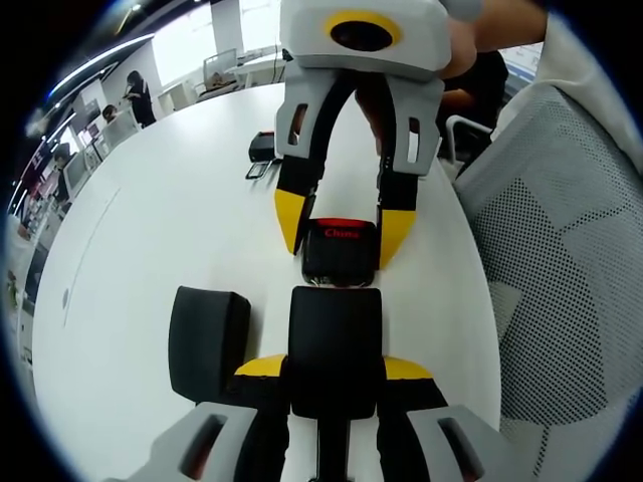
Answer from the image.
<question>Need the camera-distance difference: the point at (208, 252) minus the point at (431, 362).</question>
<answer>Depth difference is 1.7 in.</answer>
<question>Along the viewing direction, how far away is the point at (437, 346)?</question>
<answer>I'd say 5.0 in.</answer>
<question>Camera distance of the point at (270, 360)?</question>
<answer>About 3.7 in from the camera.</answer>
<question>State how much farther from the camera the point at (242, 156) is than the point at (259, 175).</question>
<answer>I'd say 1.3 in.</answer>
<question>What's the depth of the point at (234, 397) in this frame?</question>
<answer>About 2.4 in from the camera.</answer>
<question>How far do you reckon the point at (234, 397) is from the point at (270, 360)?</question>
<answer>About 1.3 in apart.</answer>
